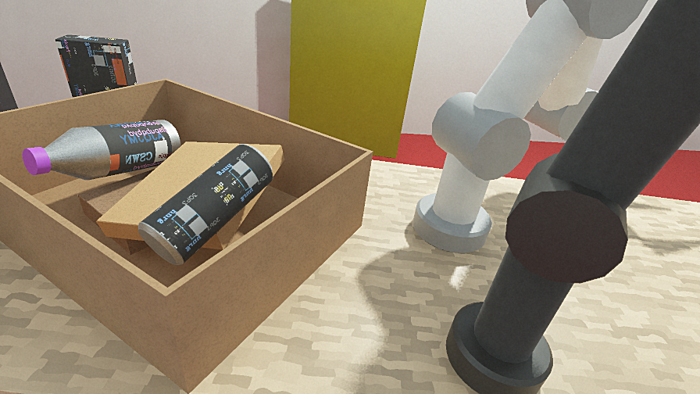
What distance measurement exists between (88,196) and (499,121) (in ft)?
1.670

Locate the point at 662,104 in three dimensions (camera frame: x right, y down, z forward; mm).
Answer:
(170, -50, 202)

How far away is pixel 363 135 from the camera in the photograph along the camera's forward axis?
2.712 m

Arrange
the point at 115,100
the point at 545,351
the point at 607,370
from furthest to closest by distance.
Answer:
the point at 115,100 → the point at 607,370 → the point at 545,351

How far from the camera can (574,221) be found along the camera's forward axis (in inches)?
9.46

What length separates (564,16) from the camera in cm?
39.6

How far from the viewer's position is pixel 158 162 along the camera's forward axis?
526 mm

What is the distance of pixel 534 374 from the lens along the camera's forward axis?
32.6cm

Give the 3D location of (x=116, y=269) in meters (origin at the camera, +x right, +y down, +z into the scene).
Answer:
(-0.174, 0.054, 0.277)

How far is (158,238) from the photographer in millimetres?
318

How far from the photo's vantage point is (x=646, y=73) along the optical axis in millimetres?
203

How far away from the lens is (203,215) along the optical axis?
1.121 ft

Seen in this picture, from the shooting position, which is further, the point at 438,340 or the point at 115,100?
the point at 115,100

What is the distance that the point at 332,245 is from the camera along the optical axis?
47.1 cm

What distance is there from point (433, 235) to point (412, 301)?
11.1 cm

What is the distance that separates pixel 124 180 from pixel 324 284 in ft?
1.036

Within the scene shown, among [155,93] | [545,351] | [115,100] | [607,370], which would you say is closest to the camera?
[545,351]

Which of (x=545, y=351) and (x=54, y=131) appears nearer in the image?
(x=545, y=351)

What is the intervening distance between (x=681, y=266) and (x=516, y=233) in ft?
1.511

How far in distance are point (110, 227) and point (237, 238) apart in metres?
0.141

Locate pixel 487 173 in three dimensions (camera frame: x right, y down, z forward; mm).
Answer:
(166, -28, 450)

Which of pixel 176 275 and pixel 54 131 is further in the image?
pixel 54 131

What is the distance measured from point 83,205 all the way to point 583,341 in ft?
2.038
